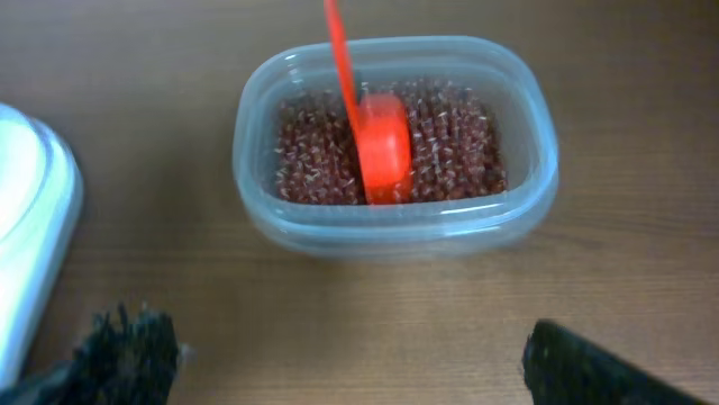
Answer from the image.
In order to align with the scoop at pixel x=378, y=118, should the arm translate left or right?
right
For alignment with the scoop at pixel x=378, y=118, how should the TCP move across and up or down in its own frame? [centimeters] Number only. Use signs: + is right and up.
(1.1, 3.0)
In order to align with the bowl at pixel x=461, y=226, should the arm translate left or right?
right
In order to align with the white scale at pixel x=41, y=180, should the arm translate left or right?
left
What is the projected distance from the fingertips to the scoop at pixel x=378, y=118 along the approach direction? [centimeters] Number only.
12.7
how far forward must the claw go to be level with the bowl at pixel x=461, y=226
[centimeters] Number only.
7.6
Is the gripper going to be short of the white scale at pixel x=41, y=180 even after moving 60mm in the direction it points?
Yes
